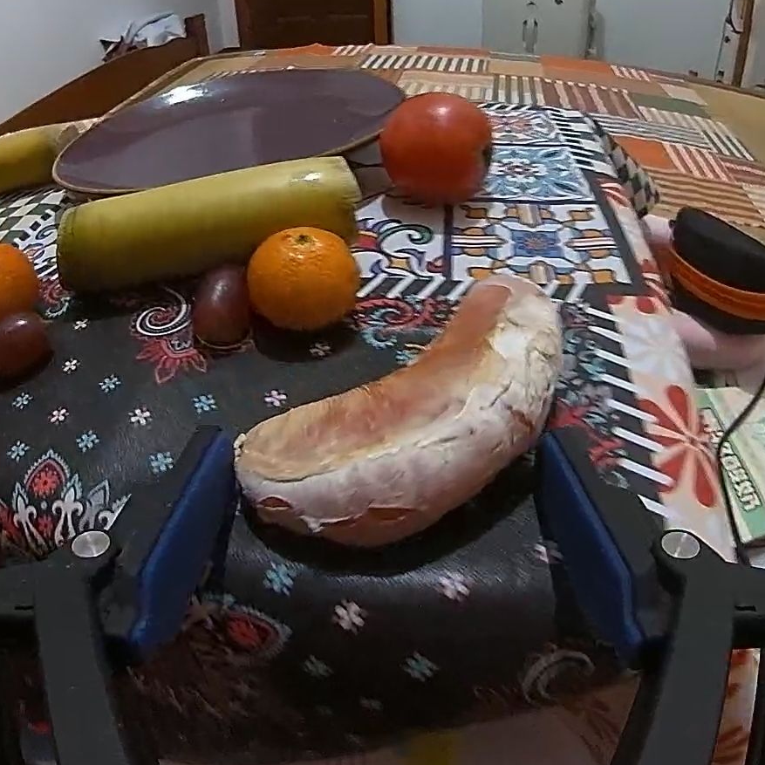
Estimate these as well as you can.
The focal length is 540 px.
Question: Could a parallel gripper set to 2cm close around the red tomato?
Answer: nope

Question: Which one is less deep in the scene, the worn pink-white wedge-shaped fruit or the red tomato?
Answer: the worn pink-white wedge-shaped fruit

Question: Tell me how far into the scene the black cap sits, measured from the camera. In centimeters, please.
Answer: ~33.1cm

